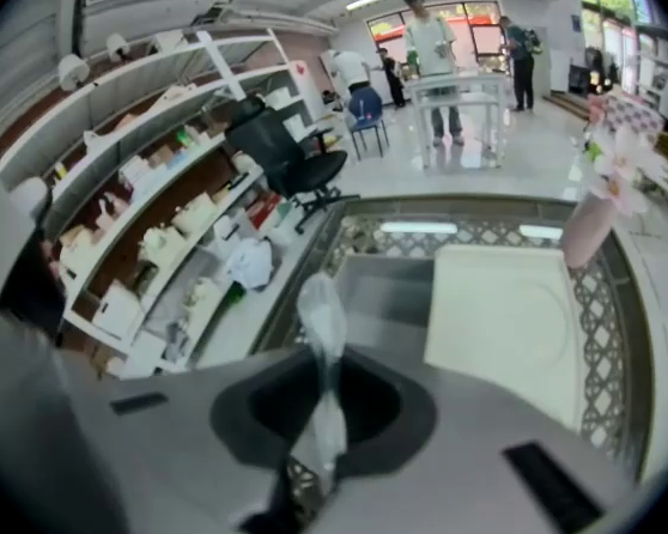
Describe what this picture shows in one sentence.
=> A wide-angle view from a gripper camera shows a table with two trays and a vase of flowers, in a bright room with white shelves full of items, chairs and several people in the background.
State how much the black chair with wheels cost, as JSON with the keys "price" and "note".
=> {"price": null, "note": "the price can't be told from the photo"}
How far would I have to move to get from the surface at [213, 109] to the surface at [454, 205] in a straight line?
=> roughly 2.484 metres
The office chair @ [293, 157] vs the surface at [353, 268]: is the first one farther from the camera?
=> yes
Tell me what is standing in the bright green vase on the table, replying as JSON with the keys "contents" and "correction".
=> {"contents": "pale pink and white flowers", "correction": "the vase is pink, not bright green"}
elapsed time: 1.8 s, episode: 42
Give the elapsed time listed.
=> 1.8 s
